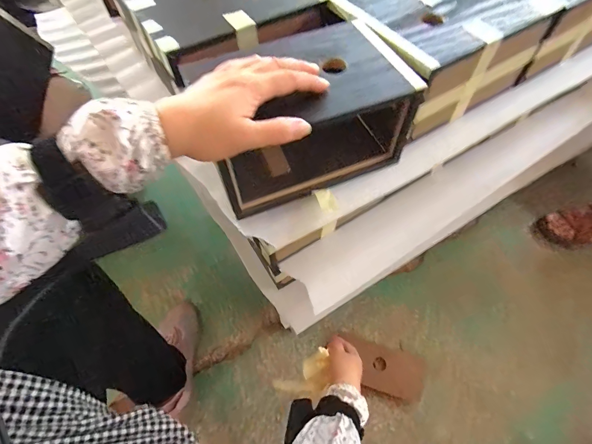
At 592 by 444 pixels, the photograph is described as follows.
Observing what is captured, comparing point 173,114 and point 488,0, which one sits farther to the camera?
point 488,0

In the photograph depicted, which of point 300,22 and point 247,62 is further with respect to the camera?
point 300,22

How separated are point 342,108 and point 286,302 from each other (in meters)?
0.354

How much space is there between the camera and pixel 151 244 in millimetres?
800

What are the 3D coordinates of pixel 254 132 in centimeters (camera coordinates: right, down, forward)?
(-3.3, -7.2, 25.8)

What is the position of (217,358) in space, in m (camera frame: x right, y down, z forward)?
(-0.182, 0.316, 0.746)

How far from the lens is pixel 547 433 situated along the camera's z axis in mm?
663

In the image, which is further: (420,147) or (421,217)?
(421,217)

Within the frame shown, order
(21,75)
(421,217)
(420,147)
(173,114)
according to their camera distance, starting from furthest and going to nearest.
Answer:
(21,75) > (421,217) > (420,147) > (173,114)

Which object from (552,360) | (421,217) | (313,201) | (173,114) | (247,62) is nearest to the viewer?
(173,114)

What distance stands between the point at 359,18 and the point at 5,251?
40.7 cm

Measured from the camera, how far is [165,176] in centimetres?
75.2

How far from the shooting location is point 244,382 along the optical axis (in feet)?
2.365

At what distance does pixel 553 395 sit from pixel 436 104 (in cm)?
72.1

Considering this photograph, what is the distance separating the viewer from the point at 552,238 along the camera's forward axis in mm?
880

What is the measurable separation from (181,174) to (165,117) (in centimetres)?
54.8

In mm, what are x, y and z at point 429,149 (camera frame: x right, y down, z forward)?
(174, -94, 418)

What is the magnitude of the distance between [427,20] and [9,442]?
25.28 inches

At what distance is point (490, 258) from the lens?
0.870 meters

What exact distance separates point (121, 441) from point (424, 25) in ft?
1.948

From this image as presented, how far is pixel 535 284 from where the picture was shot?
0.831m

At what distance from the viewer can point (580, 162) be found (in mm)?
1012

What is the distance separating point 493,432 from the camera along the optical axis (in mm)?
675
